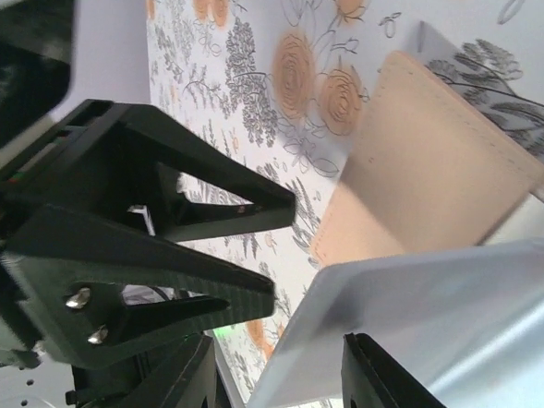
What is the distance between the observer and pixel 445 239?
4.92 inches

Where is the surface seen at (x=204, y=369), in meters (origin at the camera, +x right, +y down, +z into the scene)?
(-0.014, 0.035, 0.082)

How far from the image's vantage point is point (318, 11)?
0.548ft

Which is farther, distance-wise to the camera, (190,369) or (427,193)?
(427,193)

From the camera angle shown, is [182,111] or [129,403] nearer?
[129,403]

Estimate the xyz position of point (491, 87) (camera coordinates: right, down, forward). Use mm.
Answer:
(58, -31, 104)

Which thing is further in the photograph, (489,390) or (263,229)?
(263,229)

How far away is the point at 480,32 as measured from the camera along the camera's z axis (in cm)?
10.4

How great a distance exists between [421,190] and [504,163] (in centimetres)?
3.0

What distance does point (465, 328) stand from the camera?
4.25 inches

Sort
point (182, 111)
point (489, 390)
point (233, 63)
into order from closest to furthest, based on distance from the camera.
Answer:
point (489, 390), point (233, 63), point (182, 111)

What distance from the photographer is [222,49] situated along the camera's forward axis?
27.1 centimetres

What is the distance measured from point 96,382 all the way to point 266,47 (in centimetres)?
36.4

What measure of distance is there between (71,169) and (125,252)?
0.043 meters

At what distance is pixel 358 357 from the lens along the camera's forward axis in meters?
0.077

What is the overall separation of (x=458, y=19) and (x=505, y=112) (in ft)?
0.097

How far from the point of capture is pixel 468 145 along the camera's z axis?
11.3 centimetres

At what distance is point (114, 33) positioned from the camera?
511 millimetres

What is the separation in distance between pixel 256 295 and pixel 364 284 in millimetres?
55

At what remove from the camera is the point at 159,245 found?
12.4 centimetres

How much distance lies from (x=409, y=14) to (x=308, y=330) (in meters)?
0.101

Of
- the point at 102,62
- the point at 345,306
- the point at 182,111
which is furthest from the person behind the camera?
the point at 102,62

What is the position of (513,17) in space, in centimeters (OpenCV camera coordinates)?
(5.9, -4.5, 9.6)
